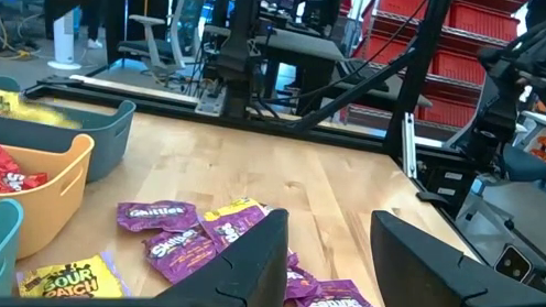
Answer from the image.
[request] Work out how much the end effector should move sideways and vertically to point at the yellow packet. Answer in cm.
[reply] left: 20.5cm, then down: 13.7cm
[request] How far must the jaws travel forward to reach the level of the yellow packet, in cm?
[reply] about 14.6cm
